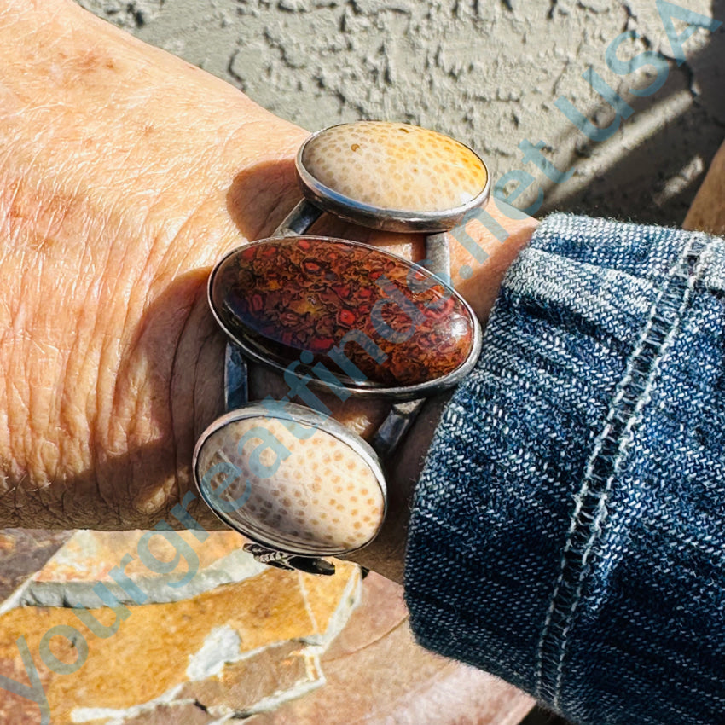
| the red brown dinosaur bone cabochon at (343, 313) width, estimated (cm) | 2 |
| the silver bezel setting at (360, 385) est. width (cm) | 2 |
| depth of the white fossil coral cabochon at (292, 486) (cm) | 15 |
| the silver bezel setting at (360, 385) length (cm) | 4 |
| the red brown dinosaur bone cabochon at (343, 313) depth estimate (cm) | 15 |
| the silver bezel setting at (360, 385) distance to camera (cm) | 15 |
